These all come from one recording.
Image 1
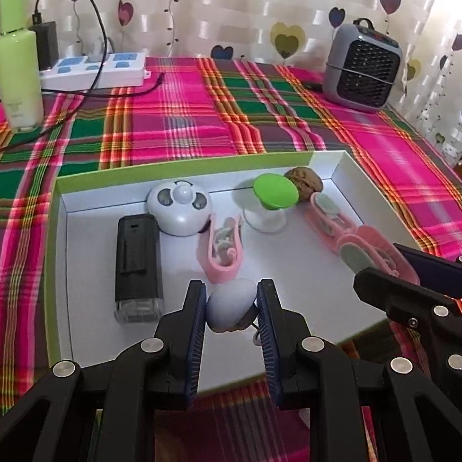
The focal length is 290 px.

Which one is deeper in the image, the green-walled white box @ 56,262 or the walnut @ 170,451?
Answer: green-walled white box
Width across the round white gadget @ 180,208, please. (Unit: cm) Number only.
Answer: 4.4
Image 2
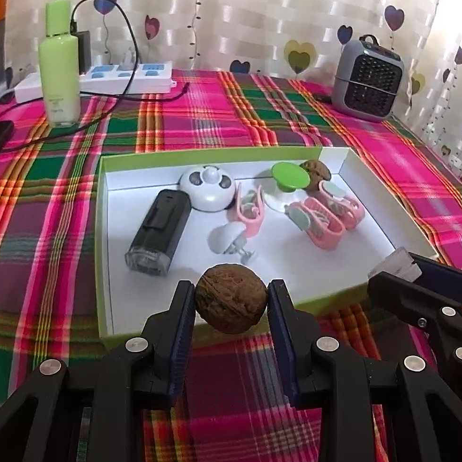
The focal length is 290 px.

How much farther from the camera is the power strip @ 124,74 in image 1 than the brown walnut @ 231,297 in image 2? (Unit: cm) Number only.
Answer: 21.6
